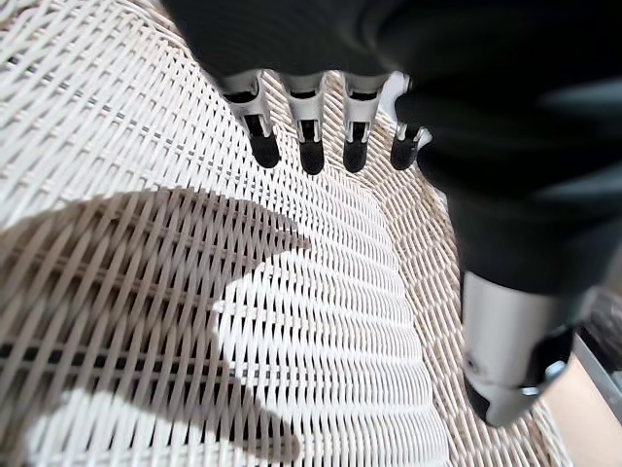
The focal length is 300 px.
Question: Tell me how far into the scene pixel (244, 14) sits, measured from the camera. (in centimeters)
Answer: Roughly 6.0 centimetres

Question: Tell me how far into the scene pixel (292, 266) sits, measured from the camera. (in centimeters)
Answer: Roughly 18.3 centimetres

Question: Tell me how far into the scene pixel (378, 202) sits, measured from the camera. (in centimeters)
Answer: Roughly 30.9 centimetres

Question: Tell me how far into the scene pixel (15, 225) sits, measured from the camera. (in centimeters)
Answer: Roughly 10.2 centimetres

Question: Tell me how far into the scene pixel (371, 82) sits, measured from the camera. (in centimeters)
Answer: Roughly 9.4 centimetres

